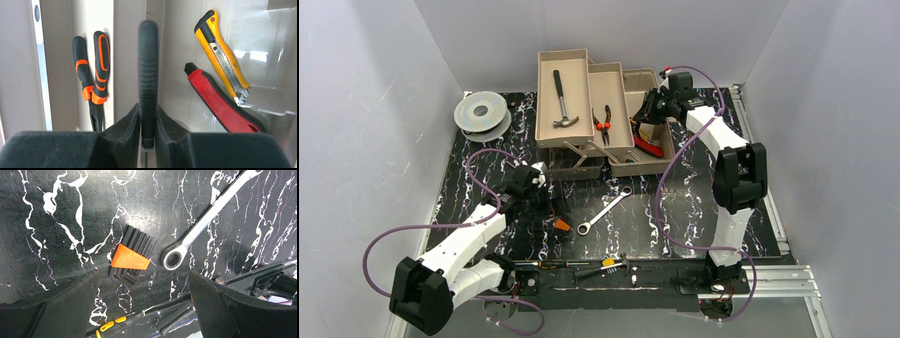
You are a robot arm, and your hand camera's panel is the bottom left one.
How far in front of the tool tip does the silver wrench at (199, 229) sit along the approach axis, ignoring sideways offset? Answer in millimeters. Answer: 100 millimeters ahead.
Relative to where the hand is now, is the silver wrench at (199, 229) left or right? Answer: Right, no doubt.
